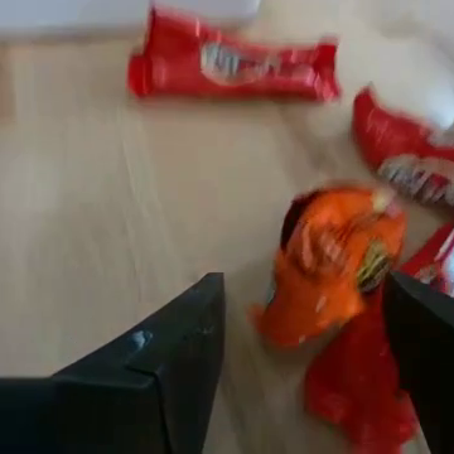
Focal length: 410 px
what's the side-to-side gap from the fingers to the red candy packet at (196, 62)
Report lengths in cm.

Left by 4.3 cm.

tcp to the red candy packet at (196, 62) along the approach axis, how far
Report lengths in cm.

7.9 cm.

